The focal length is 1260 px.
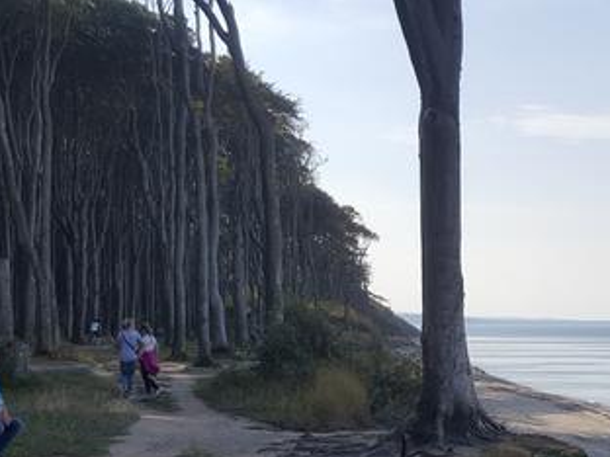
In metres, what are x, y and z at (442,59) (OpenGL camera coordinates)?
(1.72, 2.08, -15.68)

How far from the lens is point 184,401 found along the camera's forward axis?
23.8 meters

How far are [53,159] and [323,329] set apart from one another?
23.9 meters

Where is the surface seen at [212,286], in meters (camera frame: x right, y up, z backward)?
(-2.43, -1.59, -34.74)

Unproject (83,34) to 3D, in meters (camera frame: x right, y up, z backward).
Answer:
(-6.87, 6.10, -41.89)

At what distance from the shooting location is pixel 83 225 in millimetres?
47464

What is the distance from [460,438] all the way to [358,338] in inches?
594

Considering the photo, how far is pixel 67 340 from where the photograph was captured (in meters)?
46.8

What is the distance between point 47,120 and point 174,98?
369 centimetres

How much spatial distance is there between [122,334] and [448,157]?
996cm

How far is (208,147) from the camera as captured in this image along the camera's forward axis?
37145 mm

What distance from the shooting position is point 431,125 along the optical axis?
1575 centimetres

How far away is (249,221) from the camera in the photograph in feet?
199

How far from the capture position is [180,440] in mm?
17292

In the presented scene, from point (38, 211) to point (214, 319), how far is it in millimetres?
6938

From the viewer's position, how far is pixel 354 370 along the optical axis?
23.0 m

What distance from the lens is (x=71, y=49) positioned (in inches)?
1668
